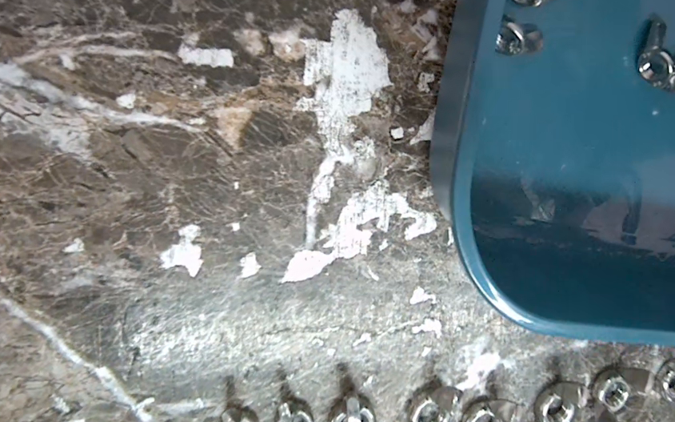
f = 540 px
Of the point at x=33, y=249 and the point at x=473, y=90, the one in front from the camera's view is the point at x=473, y=90.
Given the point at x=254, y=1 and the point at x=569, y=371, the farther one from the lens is the point at x=569, y=371.
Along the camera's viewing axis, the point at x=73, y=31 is 0.20 meters out.
